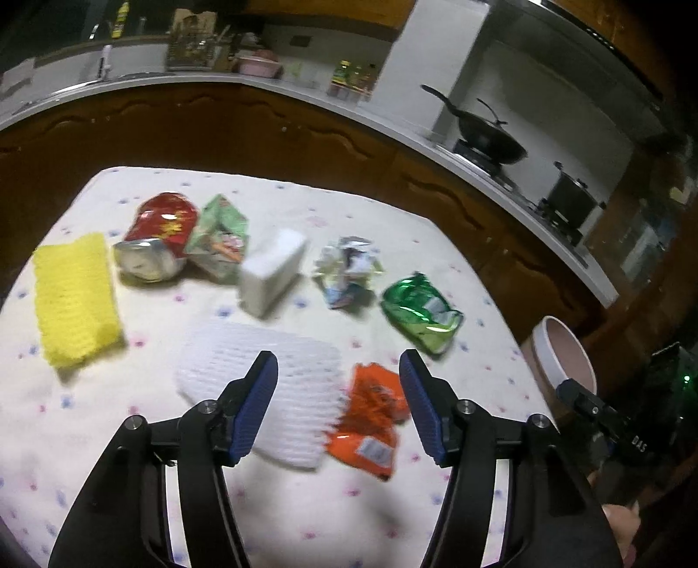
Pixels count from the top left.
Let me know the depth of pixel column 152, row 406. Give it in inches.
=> 5.7 in, roughly.
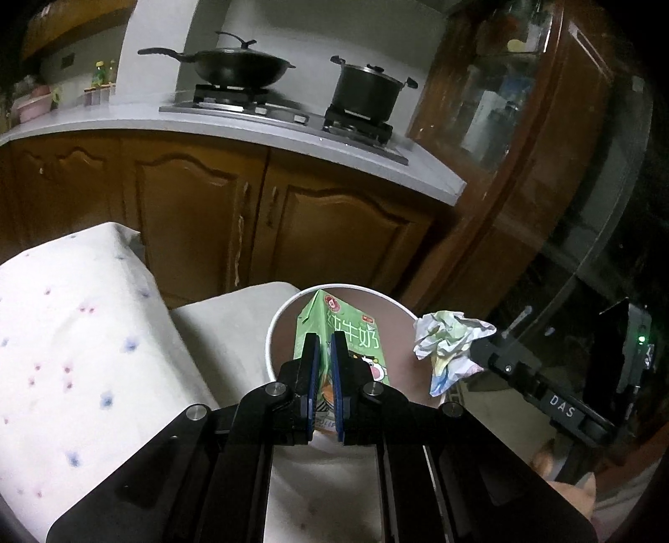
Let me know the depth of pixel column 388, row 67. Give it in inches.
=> 30.7 in, roughly.
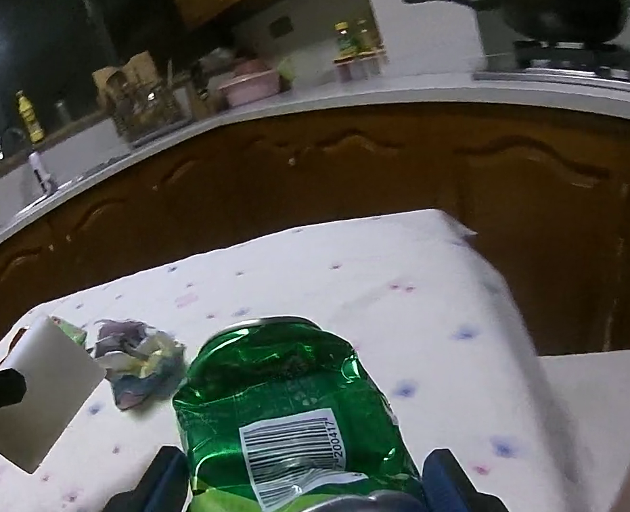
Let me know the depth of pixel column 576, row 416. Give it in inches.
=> 15.8 in, roughly.
